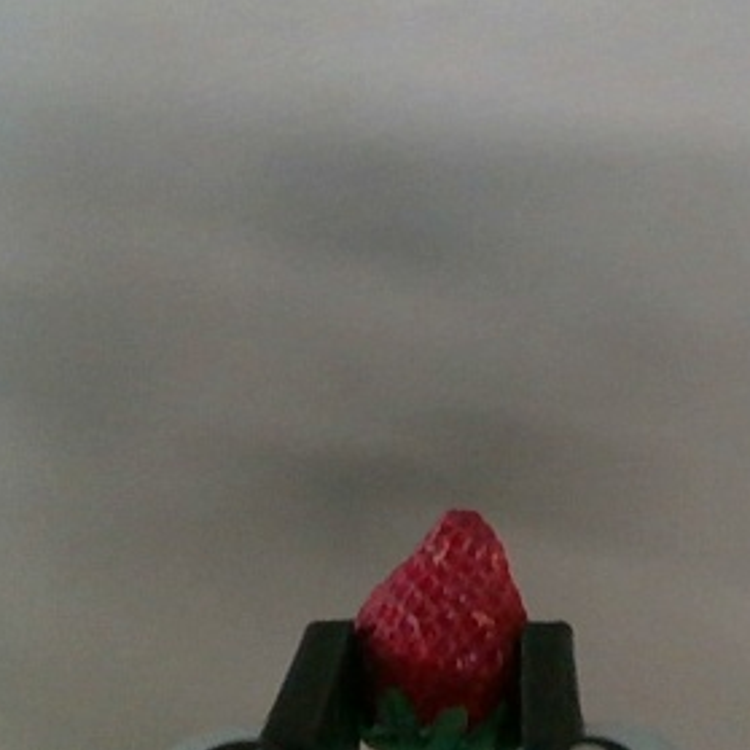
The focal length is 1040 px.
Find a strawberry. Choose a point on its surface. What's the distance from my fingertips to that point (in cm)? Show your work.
Where the fingertips would meet: at (438, 678), depth ≈ 16.4 cm
Strawberry: at (436, 630), depth ≈ 14.9 cm
Forward = object depth - fingertip depth = 14.9 - 16.4 = -1.5 cm
Right of the fingertips ≈ 0.1 cm
Down from the fingertips ≈ -1.2 cm
Distance = √(forward² + right² + down²) = √((-1.5)² + 0.1² + (-1.2)²) = 1.9 cm
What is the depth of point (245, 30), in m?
0.287
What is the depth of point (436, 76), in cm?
27.1
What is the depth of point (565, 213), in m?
0.264
